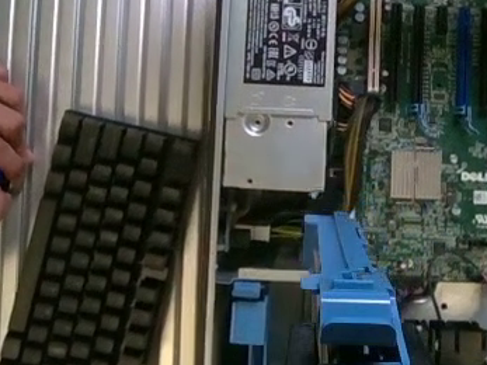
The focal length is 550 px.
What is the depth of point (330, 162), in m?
0.49
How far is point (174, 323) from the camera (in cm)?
49.7
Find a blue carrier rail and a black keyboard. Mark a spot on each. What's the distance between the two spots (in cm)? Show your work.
Blue carrier rail: pixel (355, 324), depth ≈ 11.0 cm
Black keyboard: pixel (87, 277), depth ≈ 47.7 cm
Gap across the image ≈ 22.2 cm
Depth gap = 47.7 − 11.0 = 36.7 cm
Straight-line distance = √(gap across the image² + depth gap²) = √(22.2² + 36.7²) = 42.9 cm
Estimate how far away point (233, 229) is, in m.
0.38
